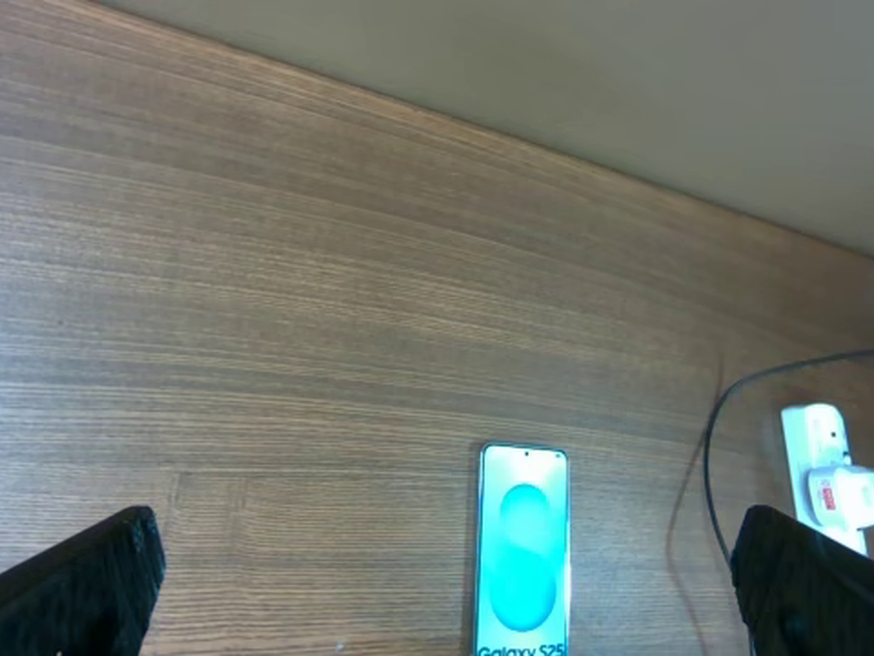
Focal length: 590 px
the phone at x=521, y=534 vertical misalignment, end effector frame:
Down 9 in.
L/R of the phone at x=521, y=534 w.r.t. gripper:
Right.
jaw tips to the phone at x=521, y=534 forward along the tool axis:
9 in.
